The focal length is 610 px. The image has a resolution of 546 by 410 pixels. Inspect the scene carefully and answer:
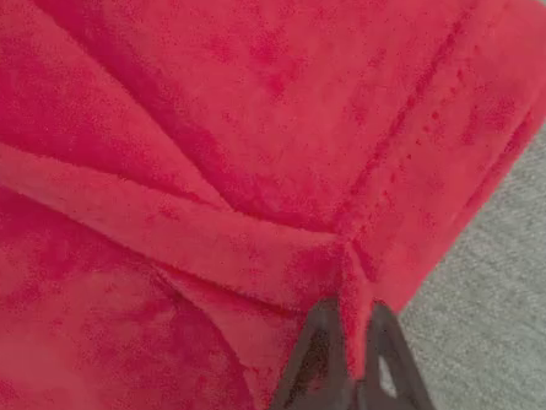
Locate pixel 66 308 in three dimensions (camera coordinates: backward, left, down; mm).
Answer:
(-121, 40, 21)

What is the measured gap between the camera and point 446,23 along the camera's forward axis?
0.109 meters

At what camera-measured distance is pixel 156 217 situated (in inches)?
4.46

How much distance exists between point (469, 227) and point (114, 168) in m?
0.068

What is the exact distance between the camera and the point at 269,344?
0.113m

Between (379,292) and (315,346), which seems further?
(379,292)

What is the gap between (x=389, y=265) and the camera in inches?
4.37

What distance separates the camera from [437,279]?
11.5cm

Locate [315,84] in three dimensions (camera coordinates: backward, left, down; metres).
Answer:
(-0.113, -0.008, -0.022)

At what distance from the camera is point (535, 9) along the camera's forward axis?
108mm

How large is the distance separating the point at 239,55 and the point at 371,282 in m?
0.048

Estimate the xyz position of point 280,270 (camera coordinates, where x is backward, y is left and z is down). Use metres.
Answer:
(-0.111, -0.002, 0.012)

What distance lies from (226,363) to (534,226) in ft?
0.215

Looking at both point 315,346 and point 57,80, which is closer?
point 315,346

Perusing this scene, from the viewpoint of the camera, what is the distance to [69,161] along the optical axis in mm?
118

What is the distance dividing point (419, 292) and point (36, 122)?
0.079 metres

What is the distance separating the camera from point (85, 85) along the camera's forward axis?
0.384 ft

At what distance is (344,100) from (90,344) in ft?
0.225

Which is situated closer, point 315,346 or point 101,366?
point 315,346

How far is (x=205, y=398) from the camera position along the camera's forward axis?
11.9 centimetres
